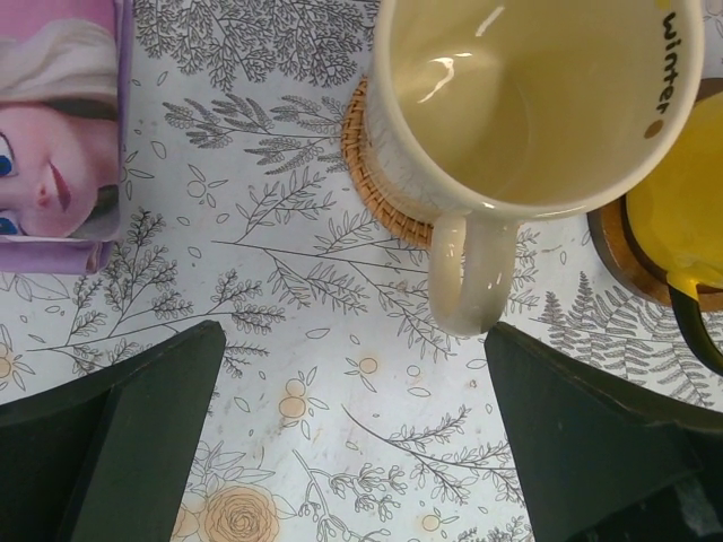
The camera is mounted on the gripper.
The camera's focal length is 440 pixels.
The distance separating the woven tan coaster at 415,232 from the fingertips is 0.072 metres.
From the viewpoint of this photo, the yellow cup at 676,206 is 0.170 metres away.
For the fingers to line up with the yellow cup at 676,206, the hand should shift 0.126 metres right.
